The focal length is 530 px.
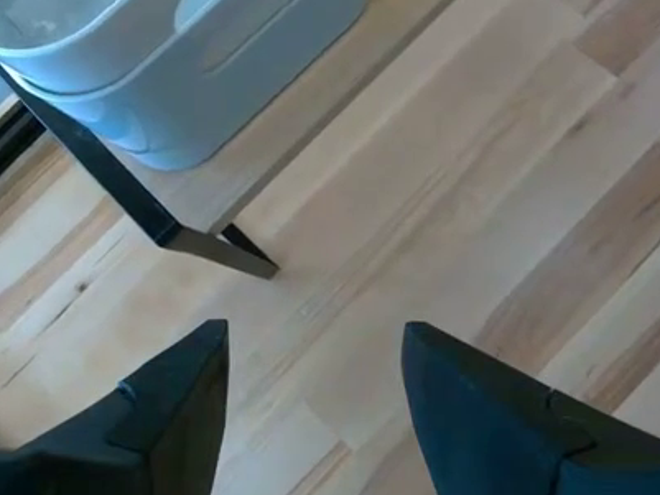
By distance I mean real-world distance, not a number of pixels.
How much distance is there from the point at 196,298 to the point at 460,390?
0.29 metres

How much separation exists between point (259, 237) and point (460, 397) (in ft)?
0.94

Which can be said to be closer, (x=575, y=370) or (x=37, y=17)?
(x=37, y=17)

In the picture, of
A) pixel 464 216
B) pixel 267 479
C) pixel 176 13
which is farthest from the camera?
pixel 464 216

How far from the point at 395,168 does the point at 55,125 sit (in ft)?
0.76

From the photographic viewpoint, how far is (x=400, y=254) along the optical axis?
0.35m

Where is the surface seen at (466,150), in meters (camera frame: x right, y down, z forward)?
(0.090, -0.065, 0.367)

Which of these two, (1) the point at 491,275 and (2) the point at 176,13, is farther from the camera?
(1) the point at 491,275

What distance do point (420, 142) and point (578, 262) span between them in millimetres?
126

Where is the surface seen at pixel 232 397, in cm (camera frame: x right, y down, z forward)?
(-6.3, 9.6, 33.7)

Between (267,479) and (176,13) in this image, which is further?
(267,479)

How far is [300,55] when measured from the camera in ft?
0.67

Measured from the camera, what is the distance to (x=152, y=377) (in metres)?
0.07

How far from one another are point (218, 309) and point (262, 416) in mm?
75

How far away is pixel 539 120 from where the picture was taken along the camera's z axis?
1.213 feet

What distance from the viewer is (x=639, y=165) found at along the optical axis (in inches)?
14.20

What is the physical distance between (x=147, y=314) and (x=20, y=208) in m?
0.13

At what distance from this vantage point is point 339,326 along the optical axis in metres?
0.34

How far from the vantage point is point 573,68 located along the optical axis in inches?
14.84

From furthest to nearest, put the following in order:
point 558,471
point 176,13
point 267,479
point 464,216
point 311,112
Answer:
1. point 464,216
2. point 267,479
3. point 311,112
4. point 176,13
5. point 558,471

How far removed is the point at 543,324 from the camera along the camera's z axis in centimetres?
34.1

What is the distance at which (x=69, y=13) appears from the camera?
0.23 meters

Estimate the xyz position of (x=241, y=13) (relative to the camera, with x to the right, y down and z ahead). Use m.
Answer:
(-0.026, -0.067, 0.151)
